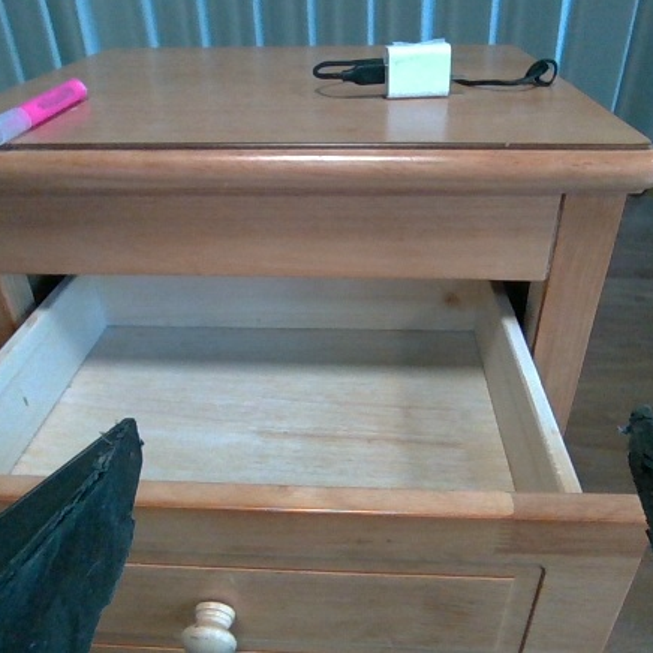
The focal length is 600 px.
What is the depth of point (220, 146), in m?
0.351
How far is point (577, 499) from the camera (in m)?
0.241
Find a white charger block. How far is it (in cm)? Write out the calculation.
Location: (420, 68)
Edge pixels: (387, 70), (450, 67)
Span in the image = √((450 - 387)² + (70 - 67)²) = 63 px
Physical span ≈ 4.7 cm
Distance = focal length × physical span / span in the image = 600 × 4.7 / 63 = 44.8 cm
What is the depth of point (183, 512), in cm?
24.6
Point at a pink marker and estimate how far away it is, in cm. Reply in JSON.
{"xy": [14, 122], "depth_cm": 37.4}
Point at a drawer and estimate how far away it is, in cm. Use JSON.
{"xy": [319, 514], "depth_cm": 24.2}
